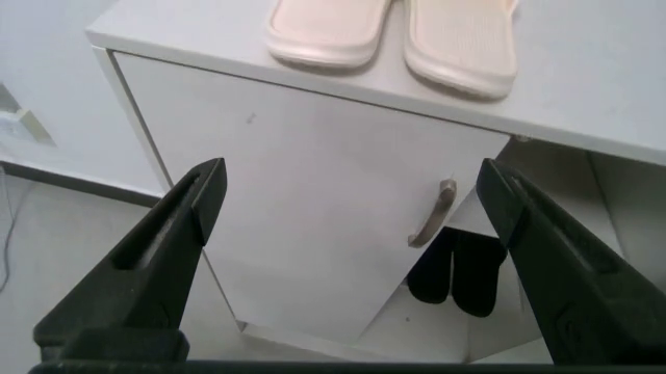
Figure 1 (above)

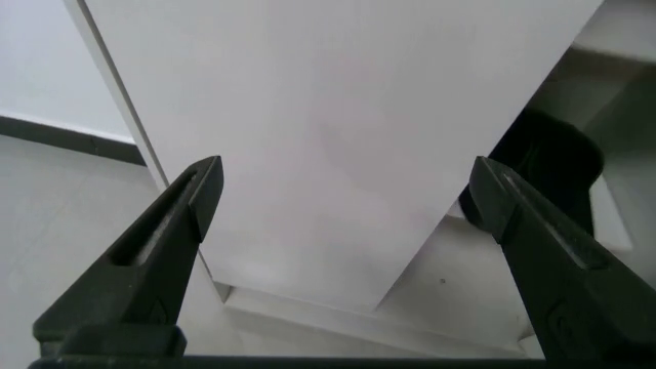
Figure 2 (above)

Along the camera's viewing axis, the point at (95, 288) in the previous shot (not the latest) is 6.7 cm out.
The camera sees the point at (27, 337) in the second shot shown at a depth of 47.9 cm.
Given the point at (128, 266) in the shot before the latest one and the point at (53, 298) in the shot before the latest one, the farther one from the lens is the point at (53, 298) in the shot before the latest one.
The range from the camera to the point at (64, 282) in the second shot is 52.5 cm.
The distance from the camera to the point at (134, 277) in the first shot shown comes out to 7.0 cm.
